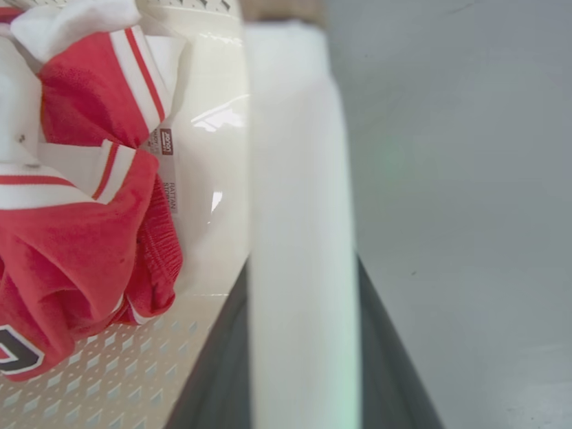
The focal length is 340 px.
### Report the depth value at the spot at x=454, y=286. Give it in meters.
0.195 m

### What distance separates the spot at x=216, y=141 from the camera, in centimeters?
19.5 cm

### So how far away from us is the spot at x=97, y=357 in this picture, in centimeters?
20.2 cm

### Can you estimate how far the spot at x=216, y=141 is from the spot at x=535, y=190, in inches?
6.8 in

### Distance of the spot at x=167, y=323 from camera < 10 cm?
no

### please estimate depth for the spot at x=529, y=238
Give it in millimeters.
177 mm

